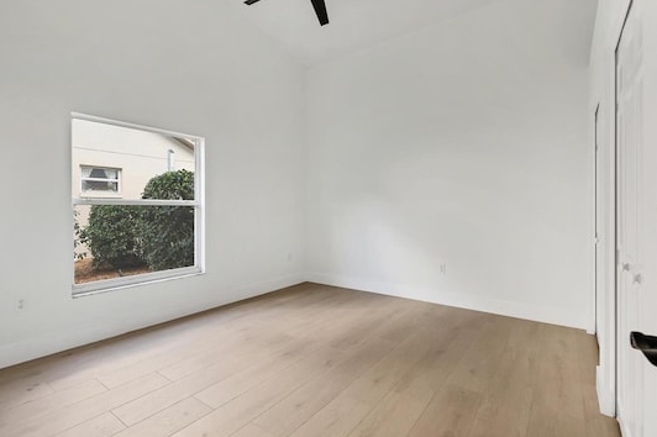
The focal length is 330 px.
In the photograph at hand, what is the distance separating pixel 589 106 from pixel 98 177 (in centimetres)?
473

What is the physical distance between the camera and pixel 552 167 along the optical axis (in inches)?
143

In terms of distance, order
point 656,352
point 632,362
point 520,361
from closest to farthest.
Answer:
1. point 656,352
2. point 632,362
3. point 520,361

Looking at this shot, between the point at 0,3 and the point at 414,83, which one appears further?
the point at 414,83

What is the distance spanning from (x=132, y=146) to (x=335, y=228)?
9.81ft

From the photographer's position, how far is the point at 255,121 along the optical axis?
4500mm

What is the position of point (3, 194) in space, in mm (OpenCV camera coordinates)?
(-2485, -184, 2369)

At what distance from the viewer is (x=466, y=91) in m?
4.06

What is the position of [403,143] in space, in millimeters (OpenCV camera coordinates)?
(999, -1022, 4526)

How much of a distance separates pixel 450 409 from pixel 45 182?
345 cm

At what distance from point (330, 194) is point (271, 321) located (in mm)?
2311

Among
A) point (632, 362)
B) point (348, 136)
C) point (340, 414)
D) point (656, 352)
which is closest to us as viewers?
point (656, 352)

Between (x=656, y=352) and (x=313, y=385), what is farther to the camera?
(x=313, y=385)

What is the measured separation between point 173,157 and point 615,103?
380 cm

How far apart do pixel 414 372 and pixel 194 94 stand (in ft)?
11.8

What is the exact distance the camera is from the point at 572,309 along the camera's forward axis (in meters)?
3.57

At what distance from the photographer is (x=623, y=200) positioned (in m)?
1.80

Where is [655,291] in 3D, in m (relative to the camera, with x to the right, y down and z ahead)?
(0.76, 0.17, 0.82)

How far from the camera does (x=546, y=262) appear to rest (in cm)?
369

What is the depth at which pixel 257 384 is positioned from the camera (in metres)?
2.34

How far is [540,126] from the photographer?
3.66 m

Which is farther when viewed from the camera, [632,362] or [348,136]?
[348,136]

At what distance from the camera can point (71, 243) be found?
276cm
